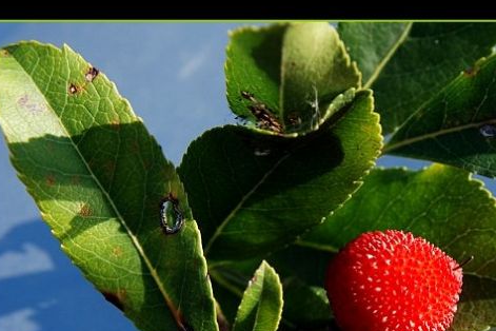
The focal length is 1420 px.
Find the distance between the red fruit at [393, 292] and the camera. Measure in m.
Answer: approx. 0.201m
